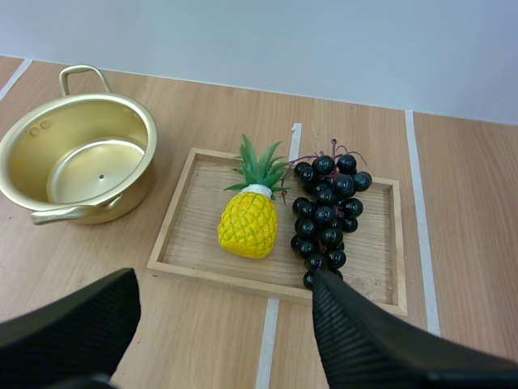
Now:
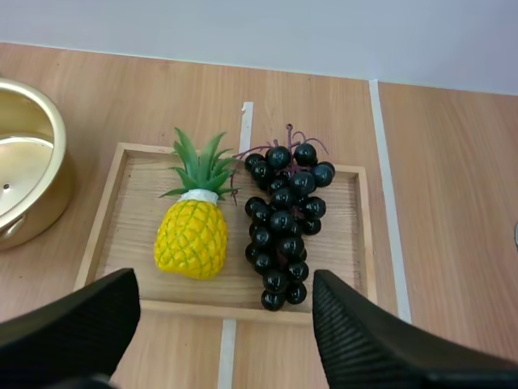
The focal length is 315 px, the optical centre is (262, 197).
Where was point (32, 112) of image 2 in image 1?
[129, 120]
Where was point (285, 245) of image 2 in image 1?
[326, 235]
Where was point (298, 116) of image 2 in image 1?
[340, 137]
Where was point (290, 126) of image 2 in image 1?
[334, 140]
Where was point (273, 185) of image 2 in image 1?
[318, 188]
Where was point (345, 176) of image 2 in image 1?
[380, 187]
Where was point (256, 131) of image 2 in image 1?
[304, 147]
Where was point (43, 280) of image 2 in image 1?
[123, 251]
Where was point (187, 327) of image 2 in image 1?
[237, 300]
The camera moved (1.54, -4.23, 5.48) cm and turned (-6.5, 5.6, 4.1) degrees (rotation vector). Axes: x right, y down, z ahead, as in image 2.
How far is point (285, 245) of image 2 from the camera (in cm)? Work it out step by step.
Match in image 1: (326, 235)
Lens distortion: small
Without the rotation = (326, 235) rotated by (6.5, -5.6, -4.1) degrees = (295, 195)
Shift in y = 195 − 245 = -50 px
Pixels from centre = 195 − 197 = -2 px
Depth = (focal length × move down − pixels from centre × move ahead) / shift = (315 × (-4.23) − (-2) × 5.48) / (-50) = (-1332.45 − (-10.96)) / (-50) = -1321.49 / (-50) = 26.4 cm
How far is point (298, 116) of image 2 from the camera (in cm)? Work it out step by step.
Match in image 1: (340, 137)
Lens distortion: small
Without the rotation = (340, 137) rotated by (6.5, -5.6, -4.1) degrees = (304, 96)
Shift in y = 96 − 116 = -20 px
Pixels from centre = 96 − 197 = -101 px
Depth = (focal length × move down − pixels from centre × move ahead) / shift = (315 × (-4.23) − (-101) × 5.48) / (-20) = (-1332.45 − (-553.48)) / (-20) = -778.97 / (-20) = 38.9 cm
